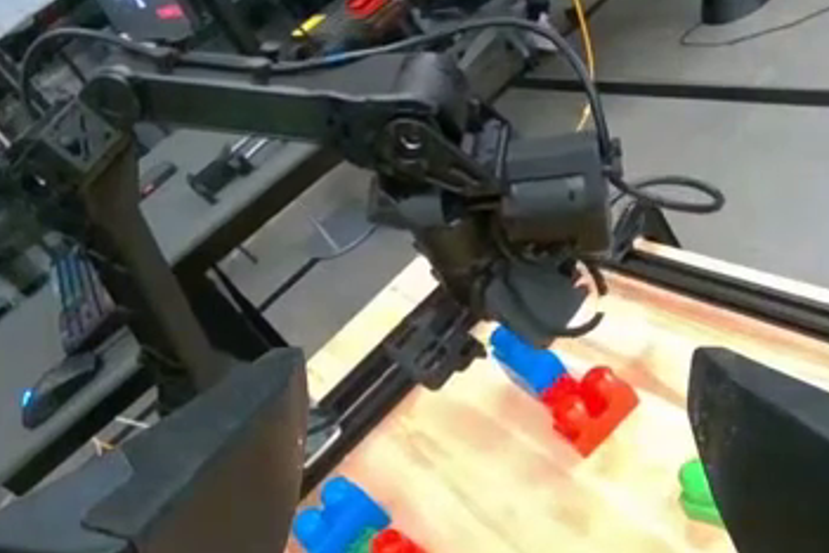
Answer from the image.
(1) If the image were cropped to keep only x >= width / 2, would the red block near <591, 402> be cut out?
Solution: no
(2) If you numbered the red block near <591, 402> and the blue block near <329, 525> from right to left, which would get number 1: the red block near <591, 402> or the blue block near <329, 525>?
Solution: the red block
